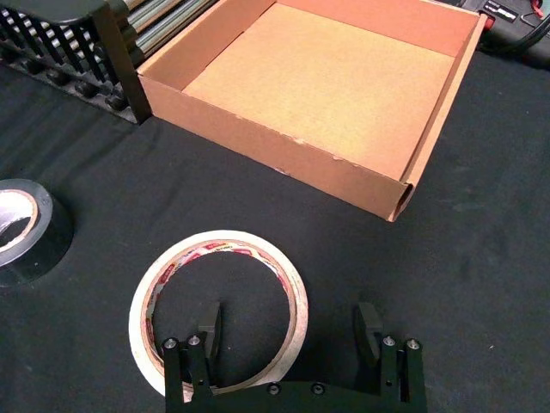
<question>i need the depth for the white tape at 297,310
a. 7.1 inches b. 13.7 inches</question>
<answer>a</answer>
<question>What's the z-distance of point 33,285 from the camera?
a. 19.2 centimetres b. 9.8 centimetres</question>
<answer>a</answer>
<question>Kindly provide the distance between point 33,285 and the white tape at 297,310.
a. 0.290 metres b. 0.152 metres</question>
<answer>b</answer>
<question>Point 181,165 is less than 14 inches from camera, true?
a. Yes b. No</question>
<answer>a</answer>
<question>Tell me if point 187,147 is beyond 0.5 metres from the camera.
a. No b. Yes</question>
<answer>a</answer>
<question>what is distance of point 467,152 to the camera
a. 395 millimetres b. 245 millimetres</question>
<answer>b</answer>
